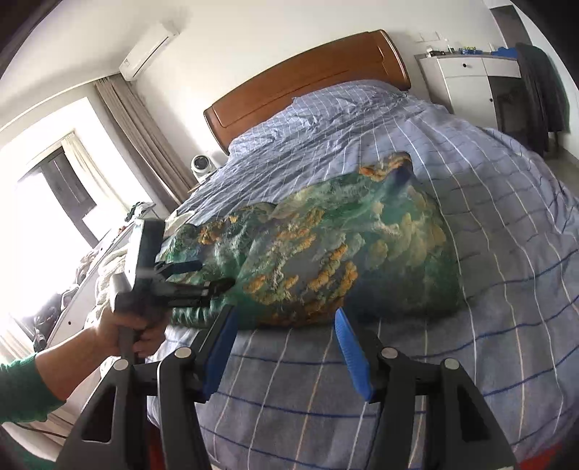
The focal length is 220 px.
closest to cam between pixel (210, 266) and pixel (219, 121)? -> pixel (210, 266)
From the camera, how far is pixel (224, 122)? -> 177.8 centimetres
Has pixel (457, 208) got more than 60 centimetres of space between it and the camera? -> no
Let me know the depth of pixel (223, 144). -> 192.8 centimetres
